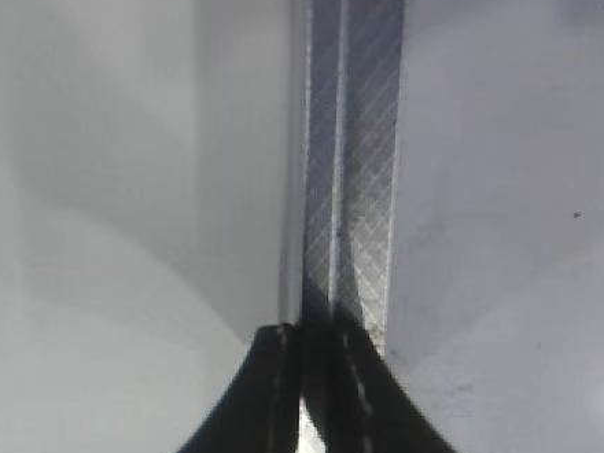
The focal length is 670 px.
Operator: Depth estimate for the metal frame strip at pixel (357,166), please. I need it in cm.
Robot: Approximately 10.9 centimeters.
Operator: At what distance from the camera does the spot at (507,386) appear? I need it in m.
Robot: Approximately 0.130 meters.
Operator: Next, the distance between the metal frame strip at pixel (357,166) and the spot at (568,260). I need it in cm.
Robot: Around 4.4 centimeters, point to point.
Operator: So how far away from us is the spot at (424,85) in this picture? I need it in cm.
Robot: Depth: 10.6 centimeters.
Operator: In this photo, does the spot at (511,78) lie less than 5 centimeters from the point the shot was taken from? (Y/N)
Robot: N
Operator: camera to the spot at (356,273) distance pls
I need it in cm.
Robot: It's 11.6 centimeters away.
